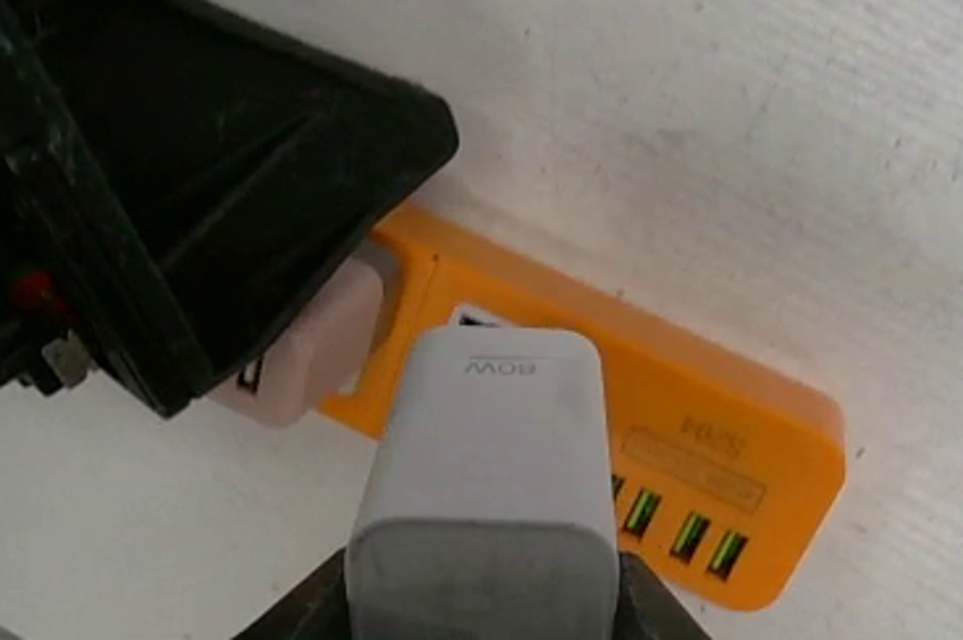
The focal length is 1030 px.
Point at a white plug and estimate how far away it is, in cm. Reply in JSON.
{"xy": [484, 562], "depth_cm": 11.6}
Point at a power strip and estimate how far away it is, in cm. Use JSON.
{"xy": [728, 449], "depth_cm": 22.8}
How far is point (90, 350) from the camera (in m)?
0.167
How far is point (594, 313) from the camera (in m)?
0.232
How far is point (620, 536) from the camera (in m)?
0.241
